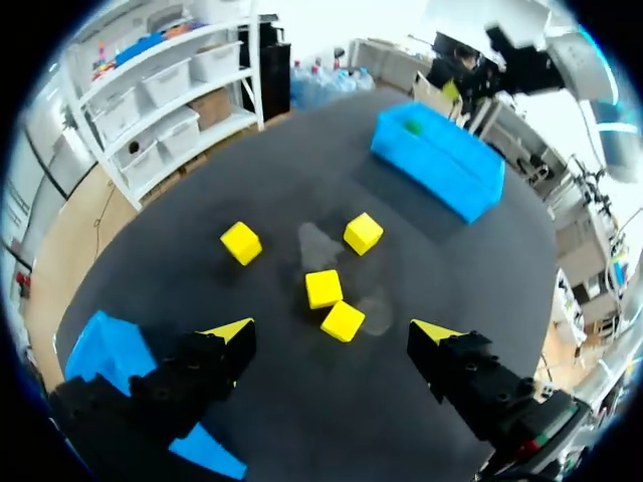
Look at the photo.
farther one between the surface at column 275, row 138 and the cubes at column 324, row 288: the surface at column 275, row 138
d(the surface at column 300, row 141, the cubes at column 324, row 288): 27.3 cm
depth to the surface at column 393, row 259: 25.4 cm
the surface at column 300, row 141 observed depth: 34.2 cm
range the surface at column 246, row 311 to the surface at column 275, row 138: 29.9 cm
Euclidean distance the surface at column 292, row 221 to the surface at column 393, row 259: 13.4 cm
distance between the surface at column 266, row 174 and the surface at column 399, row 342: 29.1 cm
